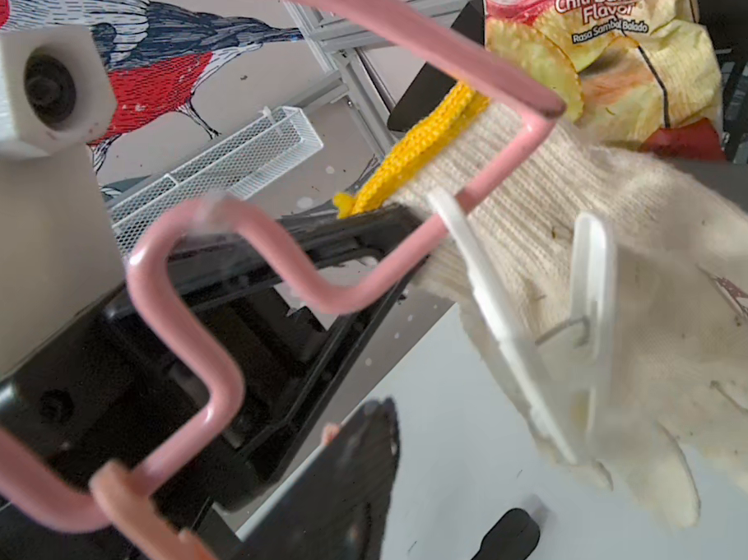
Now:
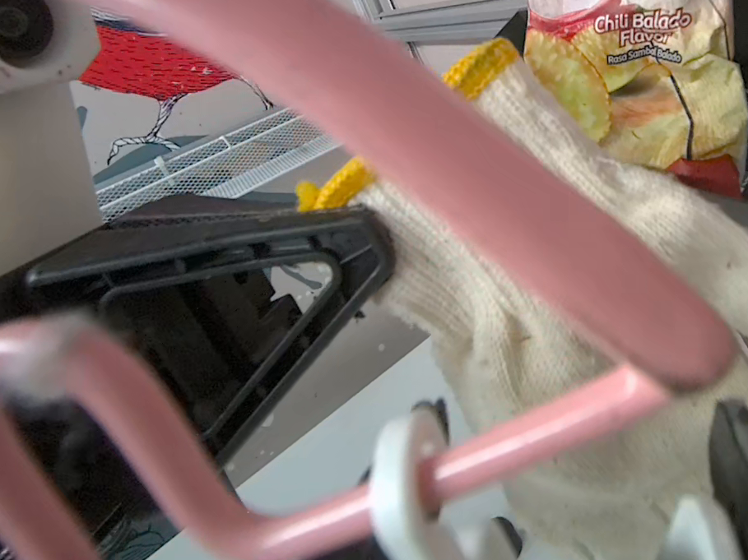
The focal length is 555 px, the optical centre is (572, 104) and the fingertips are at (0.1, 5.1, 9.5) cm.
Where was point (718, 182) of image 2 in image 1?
[699, 148]
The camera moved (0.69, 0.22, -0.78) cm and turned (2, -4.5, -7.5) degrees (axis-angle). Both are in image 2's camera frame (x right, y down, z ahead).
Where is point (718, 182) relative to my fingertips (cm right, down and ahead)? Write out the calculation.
Same point in image 1: (699, 148)
Lens distortion: small
Corrected for the turn = (699, 148) rotated by (-2, 4.5, 7.5) degrees = (738, 188)
Parallax in x = 738 - 718 = 20 px
Pixels from centre = 738 - 572 = 166 px
Depth = (focal length * move right - pixels from centre * move ahead) / parallax = (555 * 0.69 - 166 * (-0.78)) / 20 = (382.95 - (-129.48)) / 20 = 512.43 / 20 = 25.6 cm
Right of the camera ~ 6.8 cm
Down from the camera ~ 3.4 cm
Offset = (right, down, depth) - fingertips = (6.8, 3.4, 25.6) - (0.1, 5.1, 9.5) = (6.7, -1.7, 16.1) cm
Between the fingers? no
